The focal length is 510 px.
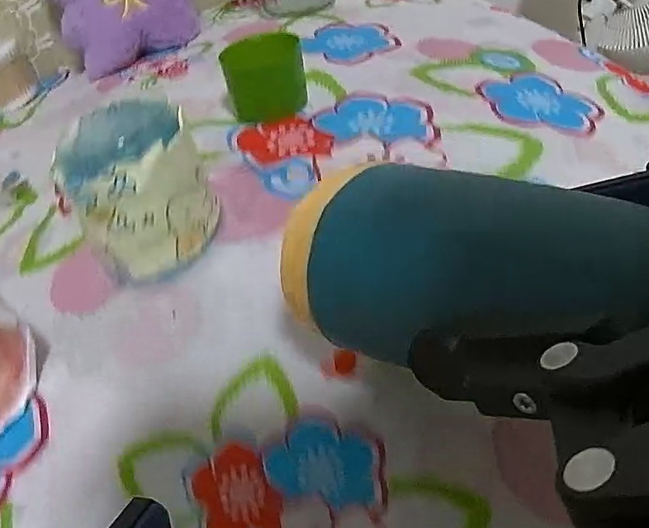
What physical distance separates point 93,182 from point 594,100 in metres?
0.308

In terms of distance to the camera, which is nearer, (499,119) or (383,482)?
(383,482)

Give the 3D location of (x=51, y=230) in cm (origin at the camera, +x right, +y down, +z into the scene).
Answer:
(-16.7, -2.7, 27.9)

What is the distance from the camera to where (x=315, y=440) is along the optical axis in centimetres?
16.8

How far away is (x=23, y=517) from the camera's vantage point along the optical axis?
0.523 ft

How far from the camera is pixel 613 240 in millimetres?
104

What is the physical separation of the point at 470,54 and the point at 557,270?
0.307 m

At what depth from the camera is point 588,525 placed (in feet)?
0.177

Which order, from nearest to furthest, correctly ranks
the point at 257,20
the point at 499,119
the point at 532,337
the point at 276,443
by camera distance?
the point at 532,337
the point at 276,443
the point at 499,119
the point at 257,20

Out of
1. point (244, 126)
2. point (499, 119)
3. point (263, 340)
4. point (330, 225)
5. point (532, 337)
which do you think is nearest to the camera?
point (532, 337)

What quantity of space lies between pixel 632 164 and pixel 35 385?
33.2 centimetres

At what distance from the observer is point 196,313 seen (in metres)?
0.215

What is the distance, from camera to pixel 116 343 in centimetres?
21.1

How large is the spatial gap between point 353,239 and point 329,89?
0.769ft

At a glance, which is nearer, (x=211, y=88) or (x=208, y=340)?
(x=208, y=340)

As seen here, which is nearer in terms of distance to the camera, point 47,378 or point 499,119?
point 47,378

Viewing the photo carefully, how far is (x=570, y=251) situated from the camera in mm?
106

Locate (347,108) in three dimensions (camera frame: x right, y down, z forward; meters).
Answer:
(0.013, -0.100, 0.314)

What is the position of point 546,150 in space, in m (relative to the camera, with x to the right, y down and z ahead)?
(0.122, -0.068, 0.264)

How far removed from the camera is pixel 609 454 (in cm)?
5.8

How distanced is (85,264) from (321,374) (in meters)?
0.149

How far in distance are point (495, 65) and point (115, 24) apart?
1.087 feet

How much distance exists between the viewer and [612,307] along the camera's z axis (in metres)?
0.100
